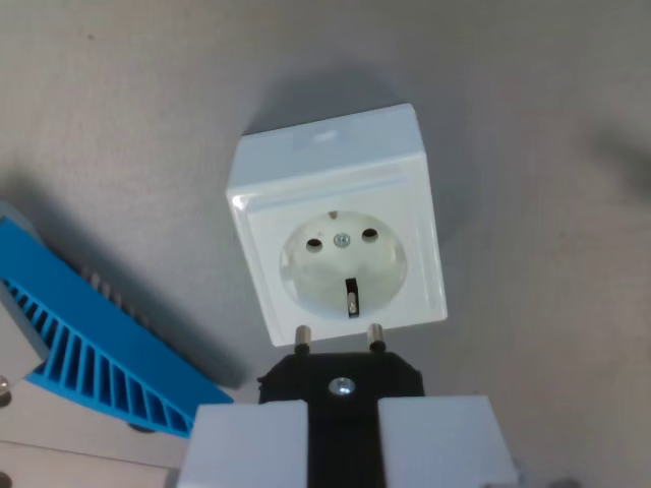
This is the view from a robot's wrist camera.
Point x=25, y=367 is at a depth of 0.225 meters.
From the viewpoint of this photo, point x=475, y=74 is 0.213 meters away.
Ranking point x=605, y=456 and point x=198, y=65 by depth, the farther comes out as point x=605, y=456.
